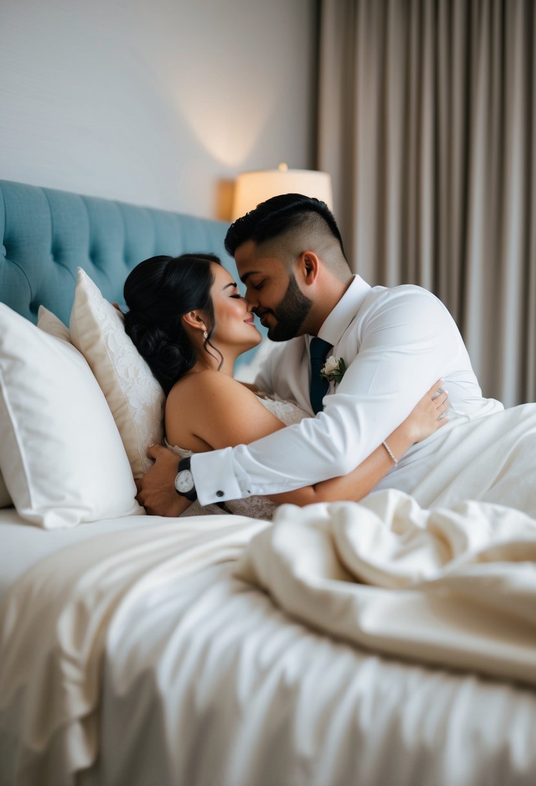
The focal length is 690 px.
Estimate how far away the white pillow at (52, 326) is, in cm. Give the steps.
Edges: (37, 314), (70, 339)
Actual size: about 10.7 cm
Apparent size = sqrt((70 - 37)^2 + (339 - 314)^2) = 41 px
Distance from the camera = focal length * actual size / apparent size = 690 * 10.7 / 41 = 180.1 cm
